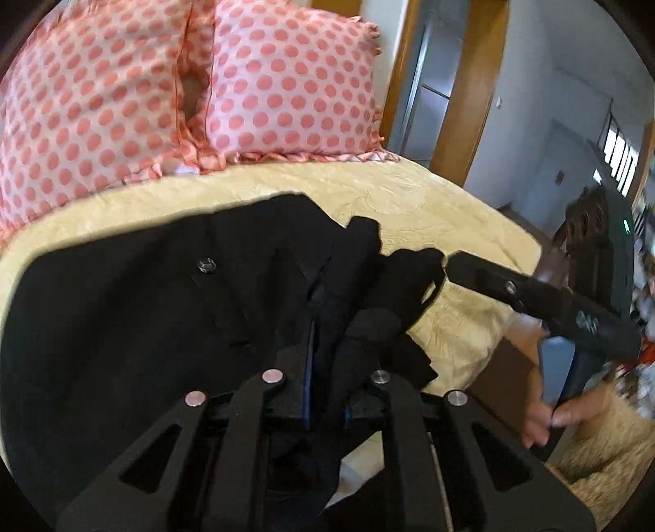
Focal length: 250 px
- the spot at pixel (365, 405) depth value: 6.8cm
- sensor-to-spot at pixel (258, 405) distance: 6.2cm
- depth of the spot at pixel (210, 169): 35.8cm
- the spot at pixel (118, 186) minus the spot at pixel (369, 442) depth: 17.6cm
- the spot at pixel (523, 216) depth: 247.5cm
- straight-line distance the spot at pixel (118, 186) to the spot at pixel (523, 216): 366.2cm
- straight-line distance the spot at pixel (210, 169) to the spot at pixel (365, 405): 40.8cm
